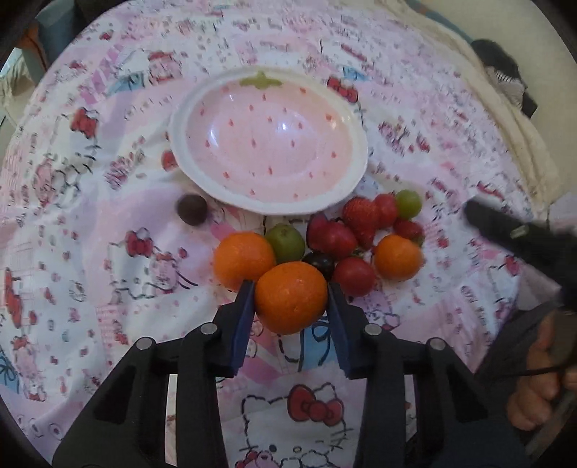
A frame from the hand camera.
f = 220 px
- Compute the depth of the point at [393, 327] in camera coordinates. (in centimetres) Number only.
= 16.4
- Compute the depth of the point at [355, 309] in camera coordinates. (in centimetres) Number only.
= 9.5
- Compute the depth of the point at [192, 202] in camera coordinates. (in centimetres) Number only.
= 15.3
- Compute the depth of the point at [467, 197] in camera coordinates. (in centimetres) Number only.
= 24.9
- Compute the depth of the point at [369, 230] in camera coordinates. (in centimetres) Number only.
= 18.7
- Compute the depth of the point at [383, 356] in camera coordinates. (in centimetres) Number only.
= 6.1
